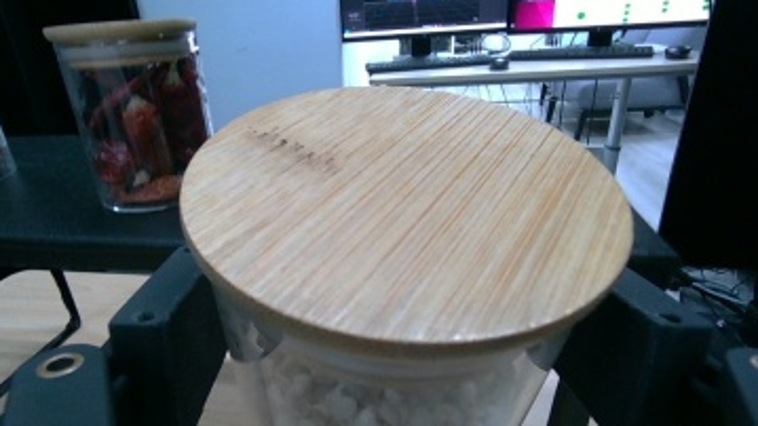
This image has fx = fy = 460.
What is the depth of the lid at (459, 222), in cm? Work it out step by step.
Real size ~ 6.2 cm
Edge pixels: (184, 222), (630, 222)
Size in pixels = 630 - 184 = 446 px
Distance from the camera = focal length * real size / size in pixels = 460 * 6.2 / 446 = 6.4 cm
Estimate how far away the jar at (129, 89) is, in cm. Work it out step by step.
Real size ~ 6.8 cm
Edge pixels: (119, 22), (148, 210)
Size in pixels = sqrt((148 - 119)**2 + (210 - 22)**2) = 190 px
Distance from the camera = focal length * real size / size in pixels = 460 * 6.8 / 190 = 16.5 cm
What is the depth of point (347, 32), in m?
1.60
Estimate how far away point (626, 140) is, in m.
2.85
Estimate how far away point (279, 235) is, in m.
0.06
